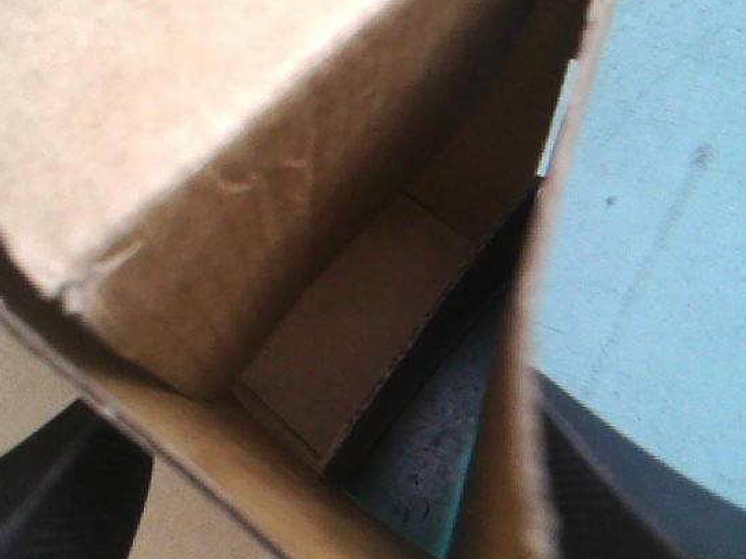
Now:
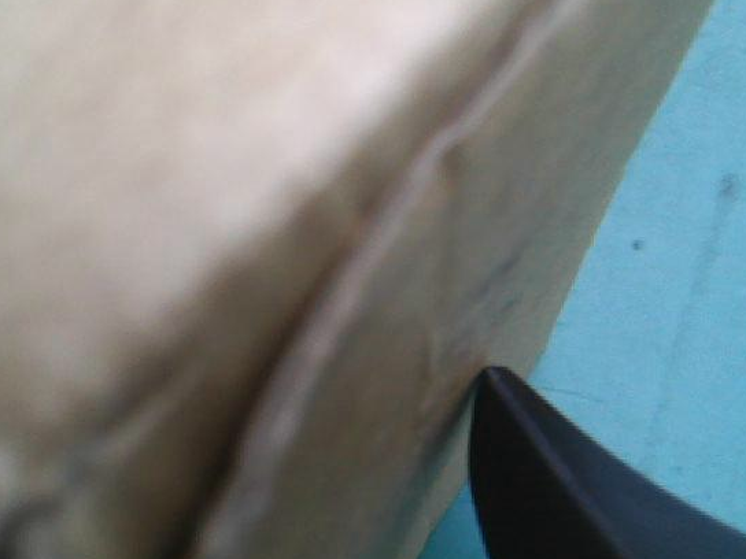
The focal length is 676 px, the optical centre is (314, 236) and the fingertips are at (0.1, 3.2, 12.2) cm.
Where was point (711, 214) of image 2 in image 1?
[681, 179]
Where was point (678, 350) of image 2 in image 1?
[632, 294]
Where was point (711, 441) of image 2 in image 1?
[649, 374]
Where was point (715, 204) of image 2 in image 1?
[686, 171]
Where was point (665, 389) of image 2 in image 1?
[616, 327]
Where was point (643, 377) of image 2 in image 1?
[599, 315]
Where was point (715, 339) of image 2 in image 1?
[666, 288]
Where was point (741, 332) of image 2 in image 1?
[689, 285]
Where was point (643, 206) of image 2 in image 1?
[621, 166]
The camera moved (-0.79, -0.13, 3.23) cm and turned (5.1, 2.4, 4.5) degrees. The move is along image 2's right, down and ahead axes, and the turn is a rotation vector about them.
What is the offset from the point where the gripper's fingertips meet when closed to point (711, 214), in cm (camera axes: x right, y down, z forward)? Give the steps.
Match in image 1: (681, 179)
Lens distortion: small
Corrected for the turn = (681, 179) rotated by (-5.1, -2.4, -4.5) degrees = (640, 213)
Disparity in x = 640 - 711 = -71 px
Pixels from centre = 640 - 314 = 326 px
Depth = (focal length * move right - pixels from centre * move ahead) / disparity = (676 * (-0.79) - 326 * 3.23) / (-71) = (-534.04 - 1052.98) / (-71) = -1587.02 / (-71) = 22.4 cm
Right of the camera: about 13.0 cm
Down from the camera: about -0.7 cm
From the fingertips = (right, down, depth) - fingertips = (13.0, -0.7, 22.4) - (0.1, 3.2, 12.2) = (12.9, -3.9, 10.2) cm
Between the fingers? no
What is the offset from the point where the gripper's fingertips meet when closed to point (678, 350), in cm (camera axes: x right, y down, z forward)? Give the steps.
Match in image 1: (632, 294)
Lens distortion: small
Corrected for the turn = (632, 294) rotated by (-5.1, -2.4, -4.5) degrees = (607, 330)
Disparity in x = 607 - 678 = -71 px
Pixels from centre = 607 - 314 = 293 px
Depth = (focal length * move right - pixels from centre * move ahead) / disparity = (676 * (-0.79) - 293 * 3.23) / (-71) = (-534.04 - 946.39) / (-71) = -1480.43 / (-71) = 20.9 cm
Right of the camera = (x - centre x) * depth / focal length = (678 - 314) * 20.9 / 676 = 11.3 cm
Down from the camera = (y - centre y) * depth / focal length = (350 - 236) * 20.9 / 676 = 3.5 cm
From the fingertips = (right, down, depth) - fingertips = (11.3, 3.5, 20.9) - (0.1, 3.2, 12.2) = (11.2, 0.3, 8.7) cm
Between the fingers? no
